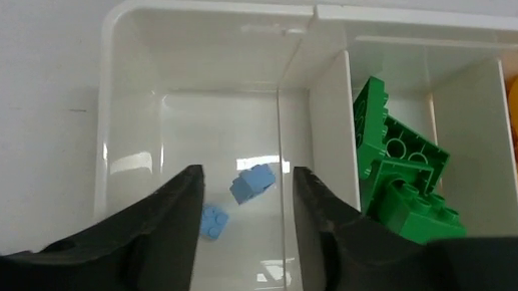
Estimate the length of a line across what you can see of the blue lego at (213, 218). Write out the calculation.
True size ~ 1.8 cm
Endpoints: (206, 237), (218, 207)
Size in the image = sqrt((218 - 206)**2 + (237 - 207)**2) = 32 px
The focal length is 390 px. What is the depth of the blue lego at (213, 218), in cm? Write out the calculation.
Depth = focal length * true size / size in the image = 390 * 1.8 / 32 = 21.9 cm
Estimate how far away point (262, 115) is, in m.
0.249
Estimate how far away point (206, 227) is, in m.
0.223
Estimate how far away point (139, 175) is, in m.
0.192
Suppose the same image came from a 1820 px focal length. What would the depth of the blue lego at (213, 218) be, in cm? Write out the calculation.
Depth = focal length * true size / size in the image = 1820 * 1.8 / 32 = 102.4 cm
